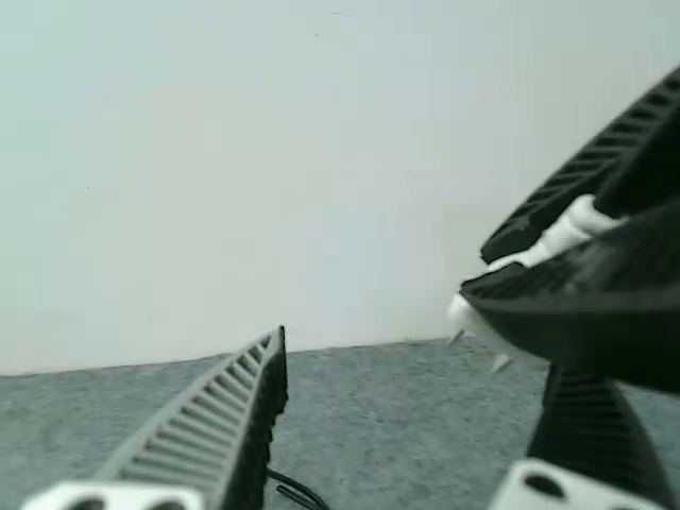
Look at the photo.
How far does the camera sit from the wall at x=213, y=160 (cm)? Roughly is fine. Answer in JSON.
Answer:
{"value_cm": 39}
Estimate how far from the lens the spot at pixel x=122, y=288 is. (Unit: cm) Roughly is fine. Answer in JSON.
Answer:
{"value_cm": 43}
Determine the distance from the wall at x=213, y=160 to the spot at pixel x=661, y=409. (Unit: cm) Roughly is fine. Answer in JSON.
Answer:
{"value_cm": 39}
How far from the camera would you say the spot at pixel x=661, y=409 is (cm)? Roughly is fine. Answer in JSON.
Answer:
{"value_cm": 34}
Tell me the distance from the viewpoint to the spot at pixel x=215, y=171. (Unit: cm) Roughly is fine. Answer in JSON.
Answer:
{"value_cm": 39}
Find the distance between the spot at pixel x=97, y=315 and the camera. (Unit: cm) Roughly is fine. Answer in JSON.
Answer:
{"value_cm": 44}
